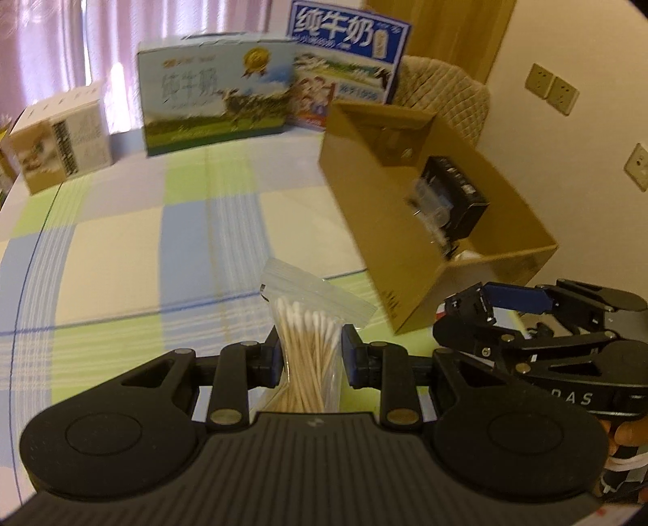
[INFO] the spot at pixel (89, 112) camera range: 344 mm
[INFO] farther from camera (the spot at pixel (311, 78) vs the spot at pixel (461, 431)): the spot at pixel (311, 78)
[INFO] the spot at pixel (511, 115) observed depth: 706 mm
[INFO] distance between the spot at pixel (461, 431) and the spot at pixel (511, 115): 988 mm
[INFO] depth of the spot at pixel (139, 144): 492 mm
